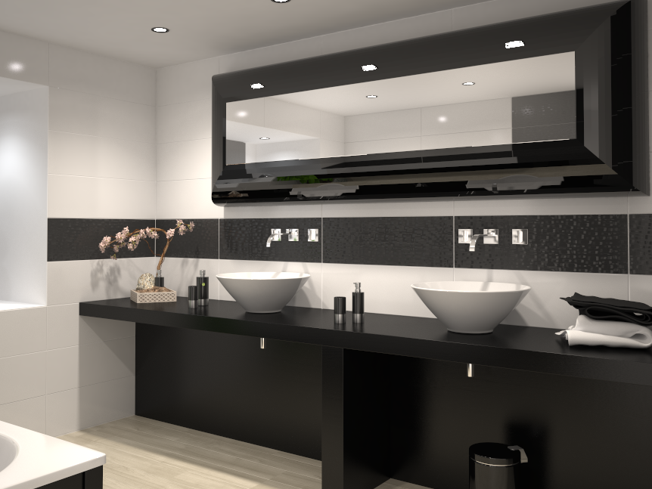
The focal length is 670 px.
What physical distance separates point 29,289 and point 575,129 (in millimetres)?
3402

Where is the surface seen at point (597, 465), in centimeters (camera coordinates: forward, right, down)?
(307, 120, 98)

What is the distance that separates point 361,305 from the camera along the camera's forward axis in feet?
11.5

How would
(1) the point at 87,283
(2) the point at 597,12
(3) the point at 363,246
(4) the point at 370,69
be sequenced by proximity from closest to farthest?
(2) the point at 597,12, (4) the point at 370,69, (3) the point at 363,246, (1) the point at 87,283

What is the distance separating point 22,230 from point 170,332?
1187 millimetres

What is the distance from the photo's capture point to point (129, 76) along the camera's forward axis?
4709 millimetres

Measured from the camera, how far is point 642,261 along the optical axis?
3.12 m

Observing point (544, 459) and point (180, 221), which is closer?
point (544, 459)

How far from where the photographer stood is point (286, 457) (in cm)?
397

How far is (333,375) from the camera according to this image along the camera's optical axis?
3287mm

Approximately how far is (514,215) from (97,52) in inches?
115

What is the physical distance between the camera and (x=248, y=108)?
408 centimetres

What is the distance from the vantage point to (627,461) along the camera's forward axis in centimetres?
300

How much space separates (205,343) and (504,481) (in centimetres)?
215

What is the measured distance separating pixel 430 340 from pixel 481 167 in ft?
2.94

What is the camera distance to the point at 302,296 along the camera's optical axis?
420cm

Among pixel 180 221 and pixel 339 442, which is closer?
pixel 339 442

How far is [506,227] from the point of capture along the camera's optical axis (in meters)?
3.46

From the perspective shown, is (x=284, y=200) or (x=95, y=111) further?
(x=95, y=111)

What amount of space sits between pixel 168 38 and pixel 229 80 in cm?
46

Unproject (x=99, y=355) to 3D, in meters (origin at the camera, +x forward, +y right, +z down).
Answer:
(4.55, -1.54, 0.76)

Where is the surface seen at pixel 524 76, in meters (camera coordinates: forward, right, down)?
(3.13, 0.93, -0.78)

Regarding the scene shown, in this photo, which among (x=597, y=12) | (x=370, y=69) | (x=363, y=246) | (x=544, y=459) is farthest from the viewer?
(x=363, y=246)
